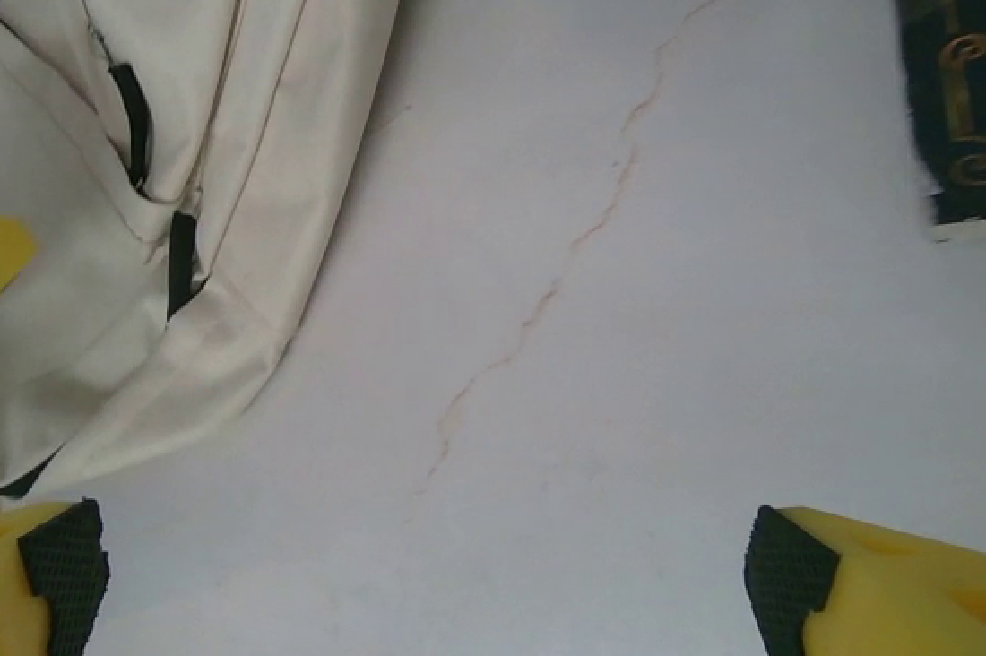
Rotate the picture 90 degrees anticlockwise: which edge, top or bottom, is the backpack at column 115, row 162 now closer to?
bottom
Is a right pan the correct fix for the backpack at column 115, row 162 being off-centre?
no
